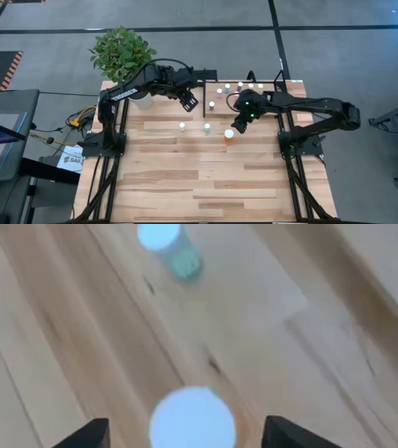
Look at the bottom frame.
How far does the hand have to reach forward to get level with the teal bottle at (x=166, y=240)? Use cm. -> 13.7
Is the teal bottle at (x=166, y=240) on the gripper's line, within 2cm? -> No
